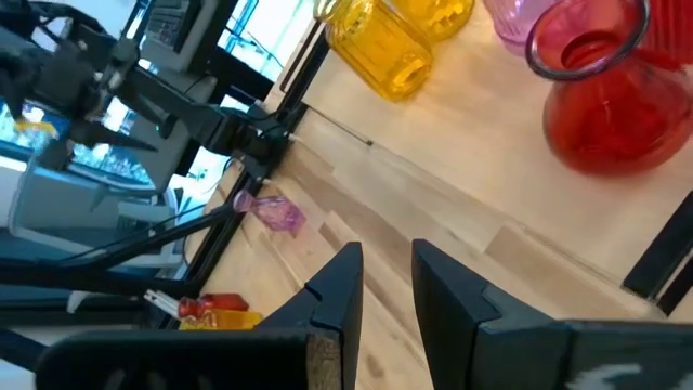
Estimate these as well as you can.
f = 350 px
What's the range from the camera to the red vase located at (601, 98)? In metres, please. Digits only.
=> 0.156
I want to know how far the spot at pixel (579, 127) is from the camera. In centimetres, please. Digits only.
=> 17.4
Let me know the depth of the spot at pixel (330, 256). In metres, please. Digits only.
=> 0.550
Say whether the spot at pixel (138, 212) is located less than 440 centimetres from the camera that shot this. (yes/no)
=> yes
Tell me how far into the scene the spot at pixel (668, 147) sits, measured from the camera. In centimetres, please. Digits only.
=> 17.0
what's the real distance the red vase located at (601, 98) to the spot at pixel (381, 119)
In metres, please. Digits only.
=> 0.216
